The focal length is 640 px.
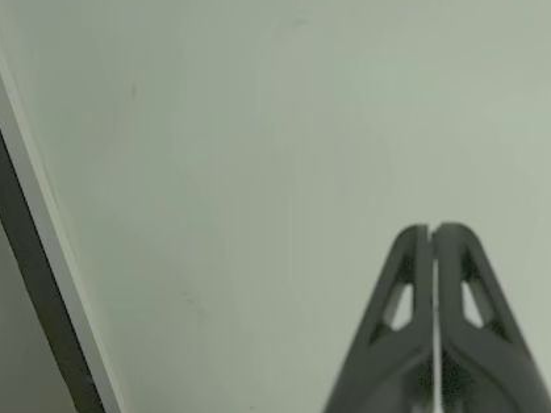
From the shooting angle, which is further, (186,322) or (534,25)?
(186,322)

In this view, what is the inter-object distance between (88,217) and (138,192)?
0.080 meters

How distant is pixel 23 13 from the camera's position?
27.99 inches

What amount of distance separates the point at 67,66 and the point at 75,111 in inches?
2.01

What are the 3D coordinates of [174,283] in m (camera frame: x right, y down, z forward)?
(-0.123, 0.097, 0.864)

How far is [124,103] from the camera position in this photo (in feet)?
2.424

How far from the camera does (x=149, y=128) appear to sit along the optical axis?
75.0cm

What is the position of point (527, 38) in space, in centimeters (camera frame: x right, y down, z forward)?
(24.8, -16.8, 59.7)

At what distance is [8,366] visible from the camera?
2.901 ft

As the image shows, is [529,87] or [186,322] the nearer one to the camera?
[529,87]

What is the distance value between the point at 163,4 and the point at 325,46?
164mm

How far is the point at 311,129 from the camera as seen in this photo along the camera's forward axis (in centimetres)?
70.4

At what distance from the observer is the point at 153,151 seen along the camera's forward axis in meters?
0.764

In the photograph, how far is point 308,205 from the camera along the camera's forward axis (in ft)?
2.483

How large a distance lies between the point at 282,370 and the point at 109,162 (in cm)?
36.0

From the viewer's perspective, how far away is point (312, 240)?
2.566ft

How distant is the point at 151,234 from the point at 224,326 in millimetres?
160

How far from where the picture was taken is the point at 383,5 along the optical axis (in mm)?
616

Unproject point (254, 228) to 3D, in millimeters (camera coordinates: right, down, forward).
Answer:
(-21, 26, 792)

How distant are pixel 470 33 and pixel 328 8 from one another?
143 mm
